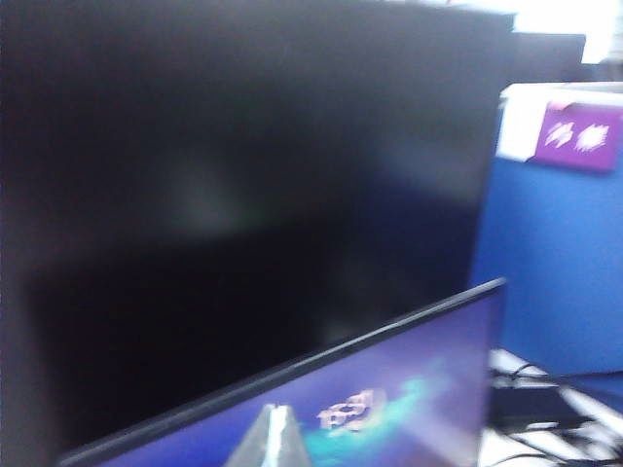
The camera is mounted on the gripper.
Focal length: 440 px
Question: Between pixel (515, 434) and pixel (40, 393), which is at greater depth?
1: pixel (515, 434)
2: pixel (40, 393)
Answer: 1

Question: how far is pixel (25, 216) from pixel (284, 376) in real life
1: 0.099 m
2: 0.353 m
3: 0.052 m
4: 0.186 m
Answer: 4

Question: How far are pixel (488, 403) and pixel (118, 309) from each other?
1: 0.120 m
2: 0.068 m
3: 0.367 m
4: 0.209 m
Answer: 3

